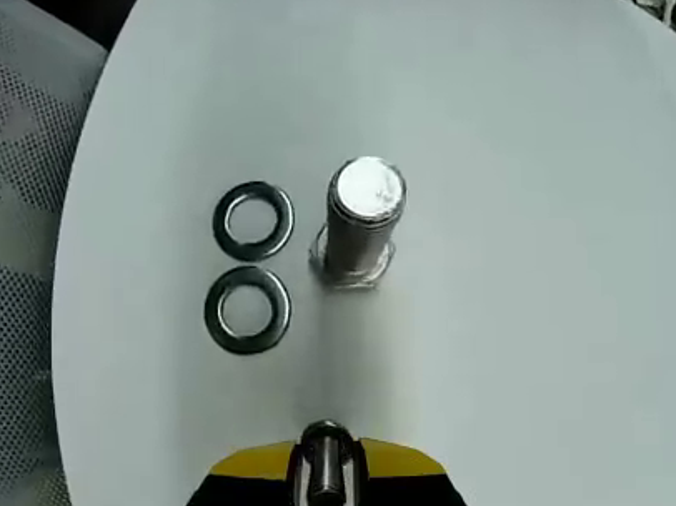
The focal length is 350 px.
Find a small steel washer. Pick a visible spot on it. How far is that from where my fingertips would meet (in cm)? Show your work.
Where the fingertips would meet: at (336, 433), depth ≈ 12.8 cm
Small steel washer: at (243, 277), depth ≈ 14.2 cm
Forward = object depth - fingertip depth = 14.2 - 12.8 = 1.4 cm
Right of the fingertips ≈ -3.7 cm
Down from the fingertips ≈ -6.1 cm
Total distance = √(forward² + right² + down²) = √(1.4² + (-3.7)² + (-6.1)²) = 7.3 cm
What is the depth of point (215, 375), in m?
0.14
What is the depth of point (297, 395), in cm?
13.5
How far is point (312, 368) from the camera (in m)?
0.14
